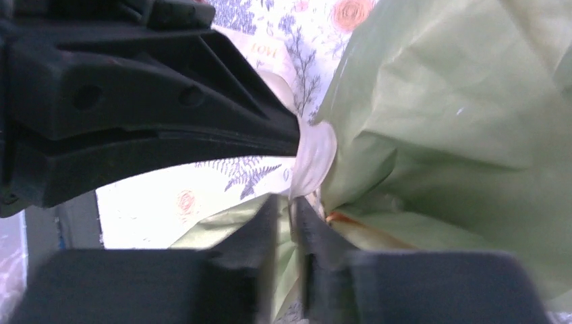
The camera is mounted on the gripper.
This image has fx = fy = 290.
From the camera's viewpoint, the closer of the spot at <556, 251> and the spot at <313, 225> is the spot at <313, 225>.
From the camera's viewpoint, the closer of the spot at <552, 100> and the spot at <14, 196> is the spot at <14, 196>.
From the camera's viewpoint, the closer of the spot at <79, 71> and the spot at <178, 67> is the spot at <79, 71>.
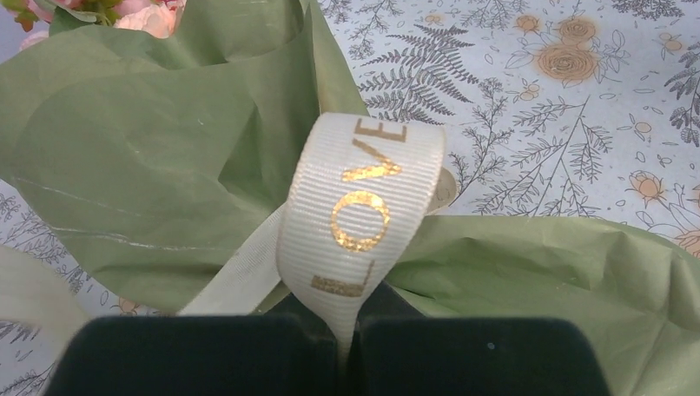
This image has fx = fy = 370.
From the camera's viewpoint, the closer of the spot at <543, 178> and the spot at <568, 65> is the spot at <543, 178>.
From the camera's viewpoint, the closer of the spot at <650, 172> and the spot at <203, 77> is the spot at <203, 77>.
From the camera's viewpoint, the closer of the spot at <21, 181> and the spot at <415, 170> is the spot at <415, 170>.
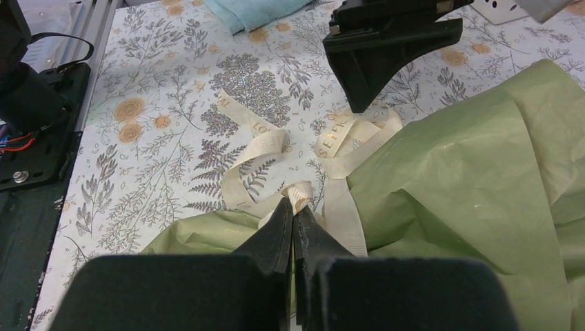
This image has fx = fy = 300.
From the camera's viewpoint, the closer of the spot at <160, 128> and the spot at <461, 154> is the spot at <461, 154>.
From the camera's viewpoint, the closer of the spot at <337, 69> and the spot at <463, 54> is the spot at <337, 69>.
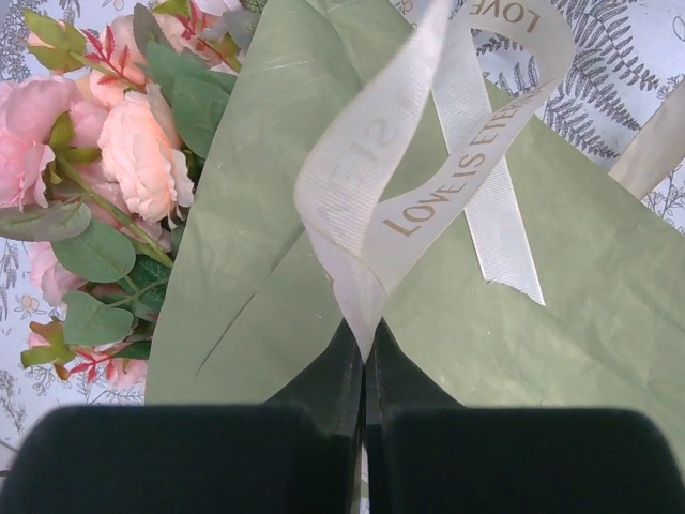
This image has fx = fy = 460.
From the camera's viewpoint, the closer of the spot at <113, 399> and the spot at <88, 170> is the spot at <88, 170>.
